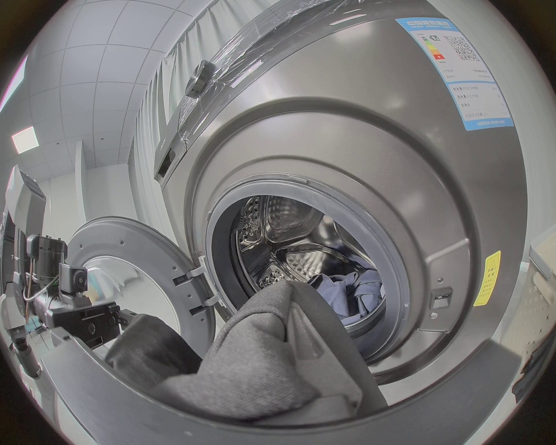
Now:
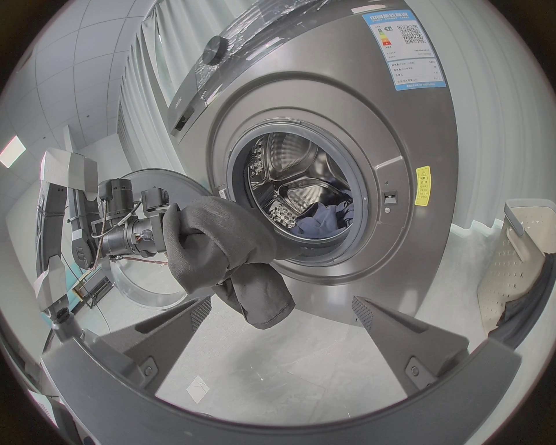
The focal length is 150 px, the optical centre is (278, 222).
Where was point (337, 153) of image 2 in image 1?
[370, 236]
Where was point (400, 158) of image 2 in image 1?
[465, 242]
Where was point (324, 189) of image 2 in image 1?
[328, 255]
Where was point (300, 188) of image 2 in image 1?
[301, 252]
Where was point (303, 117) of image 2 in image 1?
[312, 172]
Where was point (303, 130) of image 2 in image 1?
[312, 194]
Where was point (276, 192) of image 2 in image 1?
[273, 255]
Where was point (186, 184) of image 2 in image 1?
[158, 244]
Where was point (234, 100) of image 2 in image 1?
[217, 144]
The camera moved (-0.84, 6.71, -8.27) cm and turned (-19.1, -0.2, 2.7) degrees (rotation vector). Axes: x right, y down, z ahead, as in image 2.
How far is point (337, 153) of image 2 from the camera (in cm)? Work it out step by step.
Same point in image 1: (370, 236)
Lens distortion: too large to triangulate
Depth by eye: about 19.0 cm
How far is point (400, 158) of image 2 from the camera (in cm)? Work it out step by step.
Same point in image 1: (465, 242)
Lens distortion: too large to triangulate
Depth by eye: about 14.9 cm
